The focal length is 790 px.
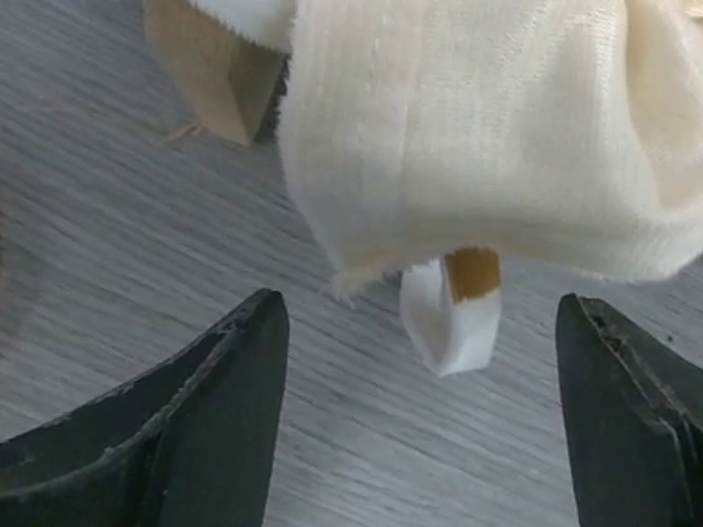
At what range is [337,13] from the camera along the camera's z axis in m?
0.099

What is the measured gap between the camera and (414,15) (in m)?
0.099

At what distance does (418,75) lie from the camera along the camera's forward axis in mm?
101

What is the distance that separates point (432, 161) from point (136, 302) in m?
0.155

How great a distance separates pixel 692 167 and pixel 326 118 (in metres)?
0.051

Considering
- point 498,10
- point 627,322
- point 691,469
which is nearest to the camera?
point 691,469

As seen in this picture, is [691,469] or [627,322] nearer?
[691,469]

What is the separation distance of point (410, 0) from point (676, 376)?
0.059 metres

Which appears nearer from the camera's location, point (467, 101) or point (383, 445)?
point (467, 101)

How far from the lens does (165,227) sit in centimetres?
23.9

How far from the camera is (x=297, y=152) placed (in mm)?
108

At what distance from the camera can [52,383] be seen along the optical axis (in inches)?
9.40

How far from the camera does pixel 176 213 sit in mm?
239

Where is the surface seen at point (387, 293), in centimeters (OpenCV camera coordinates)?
(1.2, 0.9, 24.6)

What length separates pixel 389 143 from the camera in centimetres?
10.5

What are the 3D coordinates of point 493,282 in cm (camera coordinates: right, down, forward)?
(3.0, 0.4, 16.6)

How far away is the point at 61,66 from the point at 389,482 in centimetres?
15.7

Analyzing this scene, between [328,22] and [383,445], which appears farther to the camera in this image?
[383,445]

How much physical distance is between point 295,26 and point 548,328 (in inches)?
6.84

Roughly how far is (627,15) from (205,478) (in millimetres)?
78

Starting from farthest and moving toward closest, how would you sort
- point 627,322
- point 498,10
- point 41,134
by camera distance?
point 41,134 → point 627,322 → point 498,10

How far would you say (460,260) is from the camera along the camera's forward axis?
6.37 inches

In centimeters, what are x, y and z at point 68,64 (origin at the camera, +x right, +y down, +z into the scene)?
(-8.0, -5.7, 23.4)
